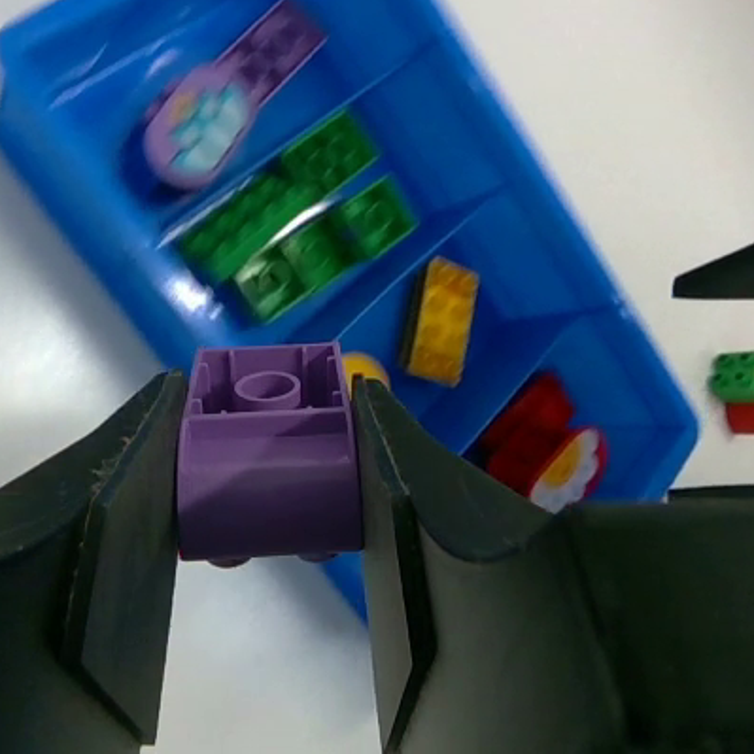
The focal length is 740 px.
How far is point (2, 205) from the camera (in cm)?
33.1
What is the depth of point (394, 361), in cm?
40.7
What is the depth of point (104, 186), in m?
0.269
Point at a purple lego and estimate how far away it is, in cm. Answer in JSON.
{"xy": [269, 475], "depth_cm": 12.9}
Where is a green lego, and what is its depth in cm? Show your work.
Position in the image: (743, 375)
Opposite edges: (742, 352), (742, 401)
Apparent size = 401 - 352 = 49 px
Actual size ≈ 3.5 cm
Depth = focal length × actual size / apparent size = 740 × 3.5 / 49 = 52.9 cm
